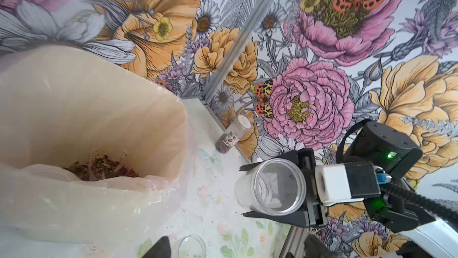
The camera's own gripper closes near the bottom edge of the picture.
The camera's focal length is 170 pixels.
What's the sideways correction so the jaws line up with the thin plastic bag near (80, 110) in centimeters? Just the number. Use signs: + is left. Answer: 28.3
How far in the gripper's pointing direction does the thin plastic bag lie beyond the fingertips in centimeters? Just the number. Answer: 24.0
